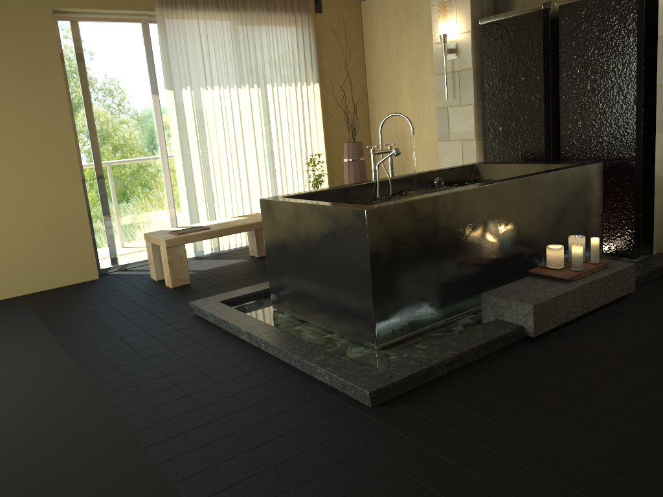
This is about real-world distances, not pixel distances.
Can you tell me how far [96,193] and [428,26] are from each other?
3.61m

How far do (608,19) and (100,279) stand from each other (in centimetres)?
457

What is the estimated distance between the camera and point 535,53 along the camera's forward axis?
14.9 ft

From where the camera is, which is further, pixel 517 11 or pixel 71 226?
pixel 71 226

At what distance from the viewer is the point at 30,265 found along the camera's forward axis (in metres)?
4.83

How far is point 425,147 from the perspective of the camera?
614 centimetres

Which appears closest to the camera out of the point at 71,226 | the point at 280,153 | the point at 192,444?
the point at 192,444

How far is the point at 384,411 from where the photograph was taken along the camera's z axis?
7.72 ft

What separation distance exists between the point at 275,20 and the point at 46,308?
11.6ft

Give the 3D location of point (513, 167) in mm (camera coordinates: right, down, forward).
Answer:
(1382, -547, 4367)

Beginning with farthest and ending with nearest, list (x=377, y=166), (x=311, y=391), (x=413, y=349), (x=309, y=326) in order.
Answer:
1. (x=377, y=166)
2. (x=309, y=326)
3. (x=413, y=349)
4. (x=311, y=391)

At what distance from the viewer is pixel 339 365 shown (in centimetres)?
264

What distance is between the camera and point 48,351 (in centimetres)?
343

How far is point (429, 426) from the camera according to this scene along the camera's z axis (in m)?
2.21

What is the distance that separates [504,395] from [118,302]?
9.96 feet

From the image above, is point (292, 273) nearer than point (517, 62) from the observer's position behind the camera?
Yes

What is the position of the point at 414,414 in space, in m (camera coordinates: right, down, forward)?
(0.33, 0.70, 2.31)

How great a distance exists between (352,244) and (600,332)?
1.36 m

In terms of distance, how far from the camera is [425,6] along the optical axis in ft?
18.9

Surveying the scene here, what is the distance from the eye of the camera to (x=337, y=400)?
248 centimetres

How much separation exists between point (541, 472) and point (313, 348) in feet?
4.23

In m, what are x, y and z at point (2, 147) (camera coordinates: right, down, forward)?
(-2.65, -0.74, 4.62)

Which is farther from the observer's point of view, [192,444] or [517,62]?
[517,62]
